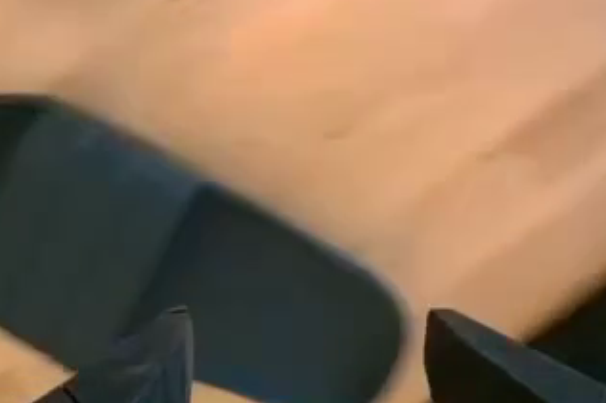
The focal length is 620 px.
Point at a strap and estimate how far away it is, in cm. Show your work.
Position in the image: (88, 207)
Opposite edges: (22, 336), (124, 137)
Apparent size = sqrt((124 - 22)^2 + (336 - 137)^2) = 224 px
Real size ≈ 9.6 cm
Distance from the camera = focal length * real size / apparent size = 620 * 9.6 / 224 = 26.6 cm
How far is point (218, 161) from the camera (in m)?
0.290
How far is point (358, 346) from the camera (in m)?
0.300
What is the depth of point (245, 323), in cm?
28.6
